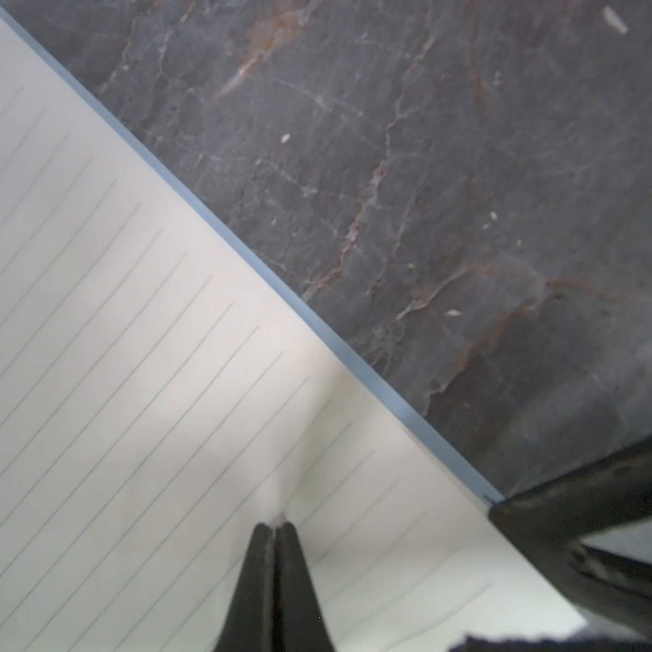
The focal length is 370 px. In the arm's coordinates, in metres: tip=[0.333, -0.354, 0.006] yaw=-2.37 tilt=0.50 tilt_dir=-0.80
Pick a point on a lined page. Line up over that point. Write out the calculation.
Lined page: pixel (48, 397)
Spot straight below the gripper: (275, 526)
Gap right in the image ≈ -0.063 m
Gap up in the image ≈ 0.033 m
Image right, in the arm's axes = (cos(yaw), sin(yaw)) = (cos(-2.37), sin(-2.37)) = (-0.717, -0.697)
Image up, in the arm's axes = (-sin(yaw), cos(yaw)) = (0.697, -0.717)
Move = gap right · image right + gap up · image up = -0.063 · (-0.717, -0.697) + 0.033 · (0.697, -0.717) = (0.068, 0.020) m
Goal = tip + move = (0.333, -0.354) + (0.068, 0.020) = (0.401, -0.334) m
Distance to move = √(0.068² + 0.020²) = 0.071 m
Lined up before the move (within 0.02 m)? 0.071 ≥ 0.02, so no
